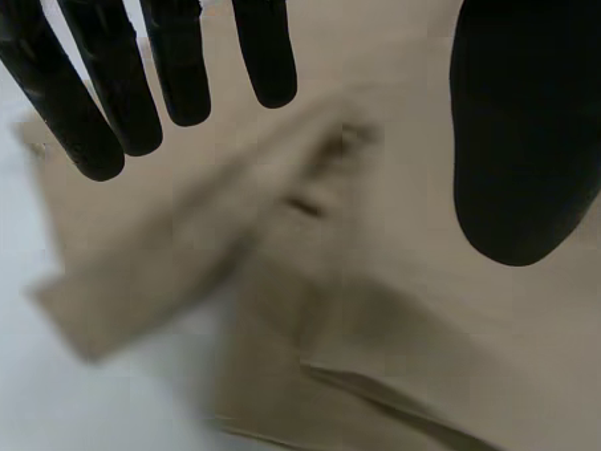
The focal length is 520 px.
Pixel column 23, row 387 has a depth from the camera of 262 millimetres.
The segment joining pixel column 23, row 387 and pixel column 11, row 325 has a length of 47 millimetres.
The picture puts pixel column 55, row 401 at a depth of 252 millimetres.
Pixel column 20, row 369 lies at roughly 270 millimetres from the camera.
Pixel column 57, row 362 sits 266 millimetres from the camera.
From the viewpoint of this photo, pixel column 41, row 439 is 241 millimetres away.
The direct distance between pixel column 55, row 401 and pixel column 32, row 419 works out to 14 millimetres.
